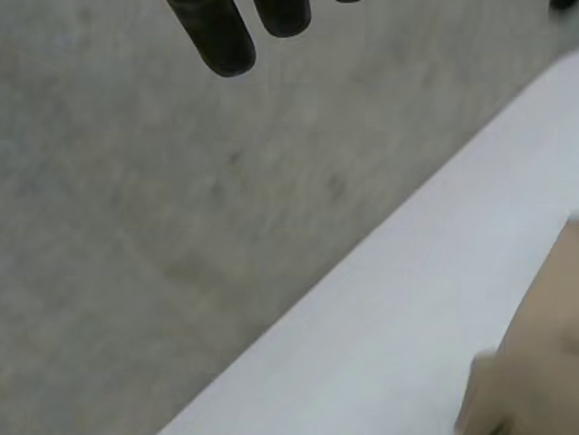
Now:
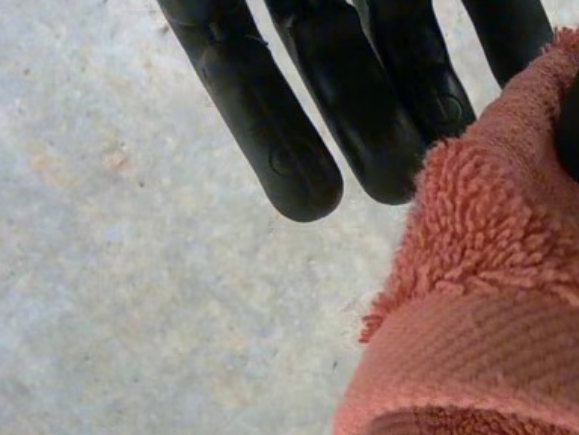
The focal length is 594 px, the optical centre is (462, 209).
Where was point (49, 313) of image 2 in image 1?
out of view
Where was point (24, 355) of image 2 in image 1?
out of view
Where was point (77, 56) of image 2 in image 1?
out of view
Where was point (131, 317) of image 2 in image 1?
out of view
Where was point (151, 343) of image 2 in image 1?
out of view
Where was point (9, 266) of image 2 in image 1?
out of view
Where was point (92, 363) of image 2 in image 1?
out of view
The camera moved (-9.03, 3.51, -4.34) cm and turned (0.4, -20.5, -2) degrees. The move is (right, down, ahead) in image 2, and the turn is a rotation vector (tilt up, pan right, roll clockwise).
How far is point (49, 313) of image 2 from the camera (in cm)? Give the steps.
In image 1: out of view, so can't triangulate
Estimated depth ≈ 57.5 cm
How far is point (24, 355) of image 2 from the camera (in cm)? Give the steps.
In image 1: out of view, so can't triangulate
Estimated depth ≈ 56.9 cm
